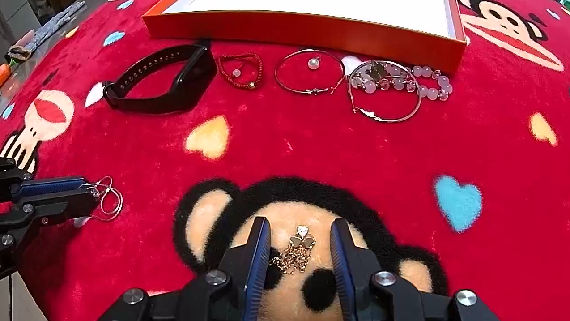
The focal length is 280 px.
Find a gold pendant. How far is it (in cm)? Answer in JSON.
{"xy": [295, 256], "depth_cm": 11.9}
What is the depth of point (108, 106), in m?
0.190
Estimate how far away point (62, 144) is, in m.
0.173
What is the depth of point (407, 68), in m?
0.175
